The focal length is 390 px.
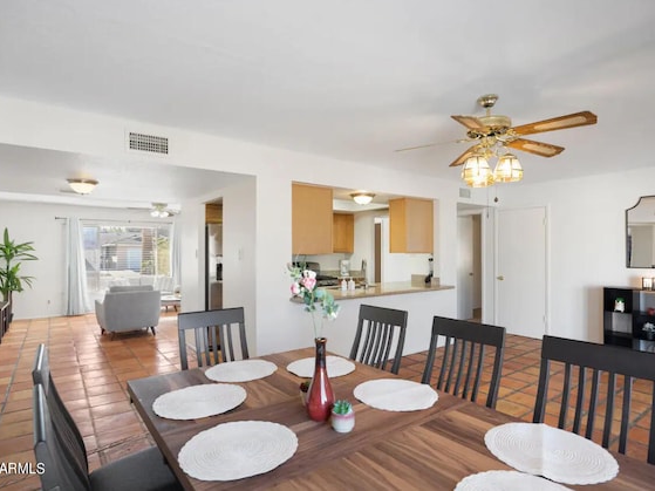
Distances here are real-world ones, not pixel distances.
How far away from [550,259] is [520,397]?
270 centimetres

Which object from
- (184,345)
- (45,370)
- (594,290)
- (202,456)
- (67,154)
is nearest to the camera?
(202,456)

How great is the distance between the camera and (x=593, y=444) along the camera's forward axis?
3.95 ft

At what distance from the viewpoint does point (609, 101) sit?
8.19 feet

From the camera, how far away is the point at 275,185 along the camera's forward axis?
3.63 m

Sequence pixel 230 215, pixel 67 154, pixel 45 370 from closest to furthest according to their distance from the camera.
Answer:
pixel 45 370 → pixel 67 154 → pixel 230 215

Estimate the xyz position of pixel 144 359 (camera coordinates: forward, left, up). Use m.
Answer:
(4.66, 2.17, -1.35)

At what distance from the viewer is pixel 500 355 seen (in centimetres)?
175

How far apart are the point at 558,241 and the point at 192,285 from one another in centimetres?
503

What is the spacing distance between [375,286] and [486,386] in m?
1.87

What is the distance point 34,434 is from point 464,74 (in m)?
2.34

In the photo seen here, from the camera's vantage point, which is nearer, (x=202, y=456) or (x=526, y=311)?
(x=202, y=456)

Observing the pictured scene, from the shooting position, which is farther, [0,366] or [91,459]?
[0,366]

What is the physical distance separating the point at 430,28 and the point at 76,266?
8292mm

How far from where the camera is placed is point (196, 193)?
4.84 m

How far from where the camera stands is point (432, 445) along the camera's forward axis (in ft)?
4.01

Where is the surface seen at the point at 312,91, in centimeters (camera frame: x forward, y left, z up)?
(239, 9, 95)

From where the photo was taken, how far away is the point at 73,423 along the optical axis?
5.23ft

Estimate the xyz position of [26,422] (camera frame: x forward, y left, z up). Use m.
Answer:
(2.95, 2.25, -1.32)

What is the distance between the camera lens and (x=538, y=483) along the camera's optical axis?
1014 millimetres

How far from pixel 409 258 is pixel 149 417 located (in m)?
5.97

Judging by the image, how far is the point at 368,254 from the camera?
24.4 feet

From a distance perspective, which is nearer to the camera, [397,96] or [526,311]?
[397,96]
